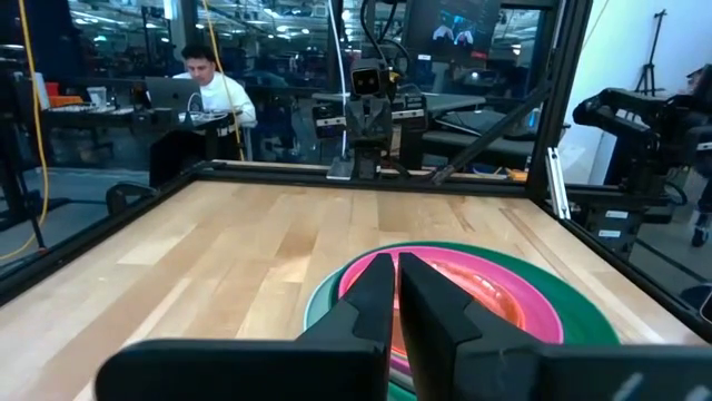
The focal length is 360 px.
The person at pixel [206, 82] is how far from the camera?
90.8in
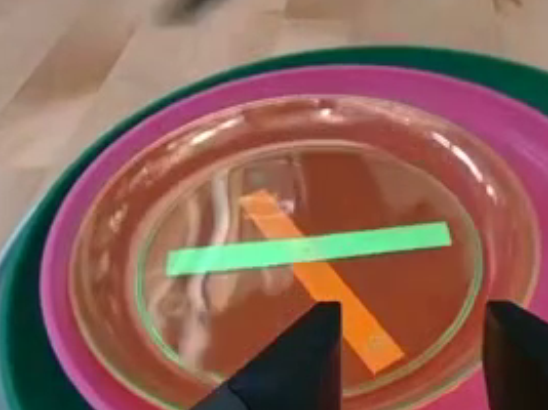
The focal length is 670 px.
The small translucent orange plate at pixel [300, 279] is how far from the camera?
8.9in
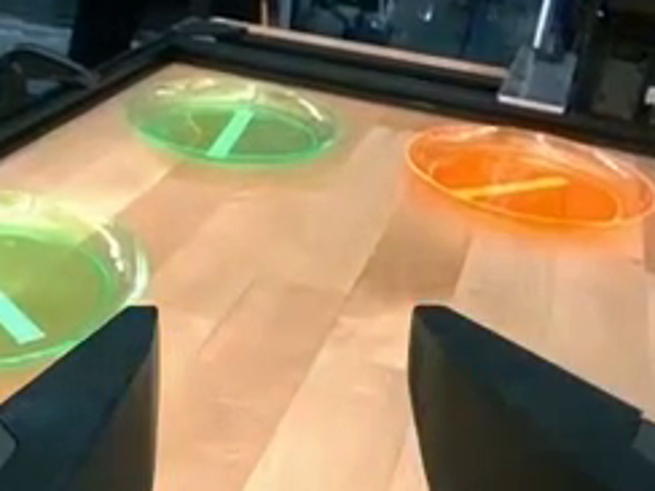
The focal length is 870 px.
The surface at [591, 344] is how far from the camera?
17.3in
